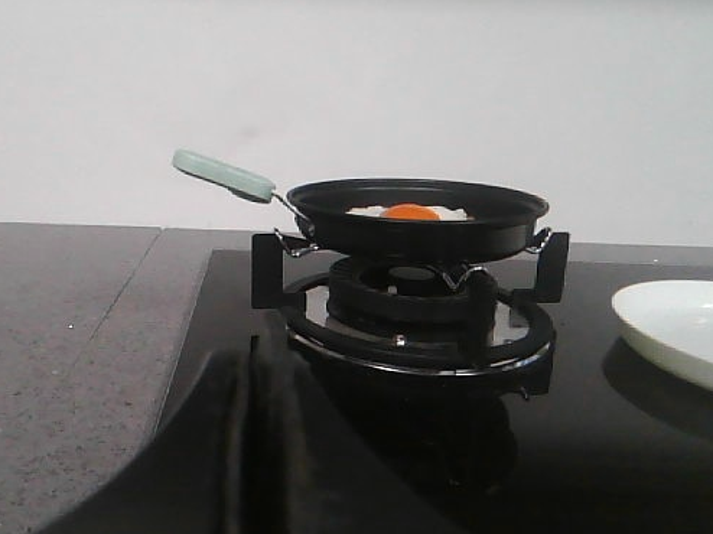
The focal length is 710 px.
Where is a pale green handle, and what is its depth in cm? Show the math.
Location: (254, 188)
Edge pixels: (174, 158), (271, 193)
Size in pixels = sqrt((271 - 174)^2 + (193 - 158)^2) = 103 px
Actual size ≈ 6.2 cm
Depth = focal length * actual size / size in pixels = 710 * 6.2 / 103 = 42.7 cm
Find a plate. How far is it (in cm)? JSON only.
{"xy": [671, 318], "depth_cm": 48.5}
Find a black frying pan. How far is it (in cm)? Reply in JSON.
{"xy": [498, 231], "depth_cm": 39.5}
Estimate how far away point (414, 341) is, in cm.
42.2
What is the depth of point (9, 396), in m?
0.377
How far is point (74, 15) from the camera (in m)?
0.701
